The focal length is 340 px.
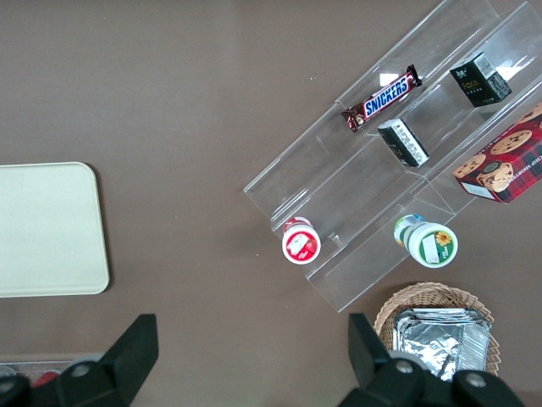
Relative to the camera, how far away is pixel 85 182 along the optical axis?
626 millimetres

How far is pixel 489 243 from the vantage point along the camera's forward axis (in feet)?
2.097

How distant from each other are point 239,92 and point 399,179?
330mm

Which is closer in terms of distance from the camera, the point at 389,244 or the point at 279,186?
the point at 389,244

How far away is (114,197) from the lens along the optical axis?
2.080 ft

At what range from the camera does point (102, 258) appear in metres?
0.651

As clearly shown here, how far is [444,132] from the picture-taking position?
0.596 metres

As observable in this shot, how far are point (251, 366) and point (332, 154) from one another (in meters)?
0.454

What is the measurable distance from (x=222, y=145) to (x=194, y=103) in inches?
3.43

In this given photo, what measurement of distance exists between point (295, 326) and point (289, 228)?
302 millimetres

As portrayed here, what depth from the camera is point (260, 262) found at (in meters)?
0.648

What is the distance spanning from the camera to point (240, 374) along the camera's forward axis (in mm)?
689

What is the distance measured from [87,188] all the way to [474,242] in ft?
2.405

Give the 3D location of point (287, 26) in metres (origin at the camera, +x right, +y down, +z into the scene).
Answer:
(0.019, -0.298, 0.577)

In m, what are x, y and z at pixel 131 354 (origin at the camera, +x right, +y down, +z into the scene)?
(-0.051, 0.054, 0.119)

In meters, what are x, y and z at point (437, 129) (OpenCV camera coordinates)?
(0.285, -0.127, 0.597)

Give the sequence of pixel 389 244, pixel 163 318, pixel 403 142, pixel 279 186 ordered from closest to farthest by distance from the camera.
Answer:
1. pixel 403 142
2. pixel 389 244
3. pixel 279 186
4. pixel 163 318

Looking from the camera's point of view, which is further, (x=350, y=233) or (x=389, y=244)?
(x=350, y=233)

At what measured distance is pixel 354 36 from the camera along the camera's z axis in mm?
578

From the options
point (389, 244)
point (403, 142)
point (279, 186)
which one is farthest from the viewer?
point (279, 186)

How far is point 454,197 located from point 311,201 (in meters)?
0.236

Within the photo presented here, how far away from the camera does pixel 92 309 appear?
67.5 cm
